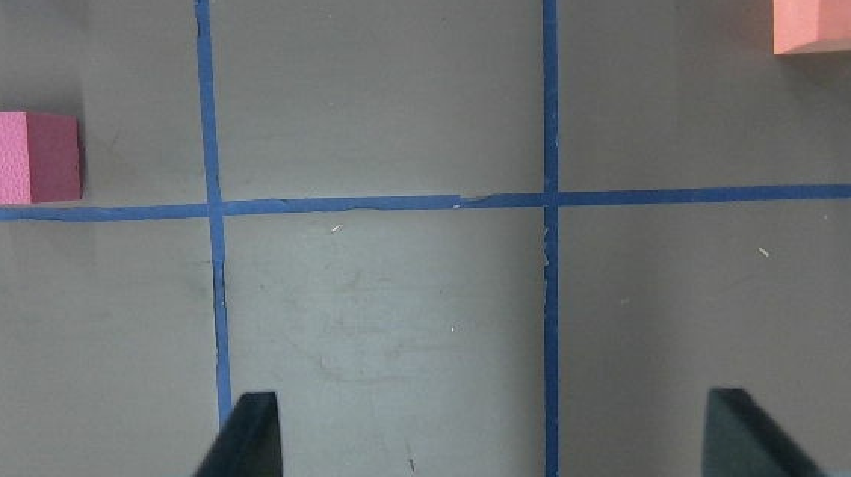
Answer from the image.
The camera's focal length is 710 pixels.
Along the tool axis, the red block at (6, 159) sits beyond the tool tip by 296 mm.
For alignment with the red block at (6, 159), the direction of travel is left.
